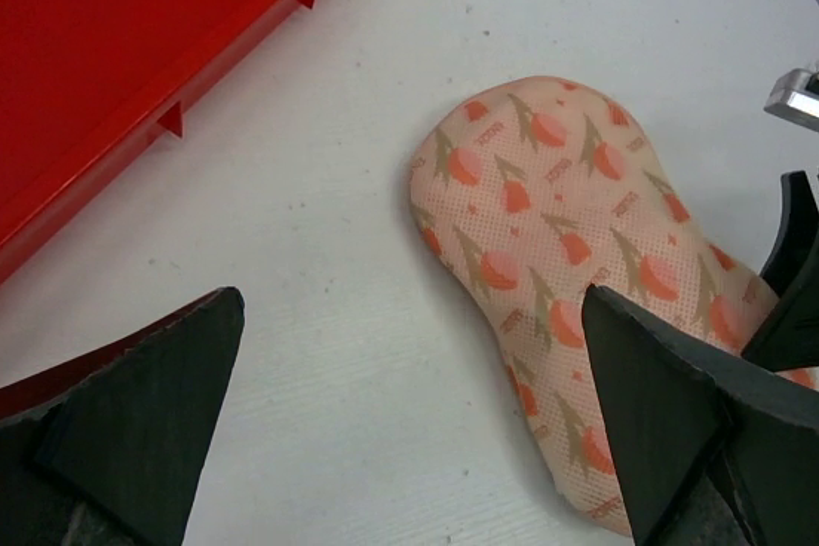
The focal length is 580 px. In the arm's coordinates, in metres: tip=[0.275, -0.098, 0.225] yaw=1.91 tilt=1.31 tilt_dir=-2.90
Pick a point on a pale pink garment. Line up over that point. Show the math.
Pale pink garment: at (546, 198)
Spot straight below the gripper: (303, 392)
Offset right in the picture ≈ 0.130 m
Offset up in the picture ≈ 0.115 m
Picture right, in the arm's axes = (cos(yaw), sin(yaw)) = (cos(1.91), sin(1.91)) = (-0.333, 0.943)
Picture up, in the arm's axes = (-sin(yaw), cos(yaw)) = (-0.943, -0.333)
Move = offset right × picture right + offset up × picture up = 0.130 × (-0.333, 0.943) + 0.115 × (-0.943, -0.333) = (-0.152, 0.084) m
Goal = tip + move = (0.275, -0.098) + (-0.152, 0.084) = (0.123, -0.014) m
Length of the move = √((-0.152)² + 0.084²) = 0.174 m
Lined up already (within 0.02 m)? 0.174 ≥ 0.02, so no
